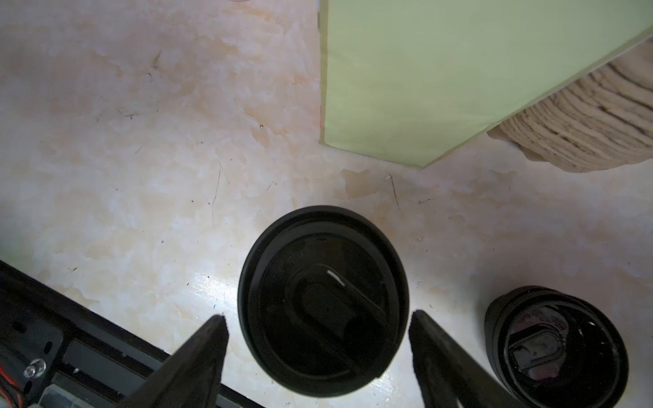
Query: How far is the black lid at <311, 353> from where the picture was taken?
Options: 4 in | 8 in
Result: 4 in
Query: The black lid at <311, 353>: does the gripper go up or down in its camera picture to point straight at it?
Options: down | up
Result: down
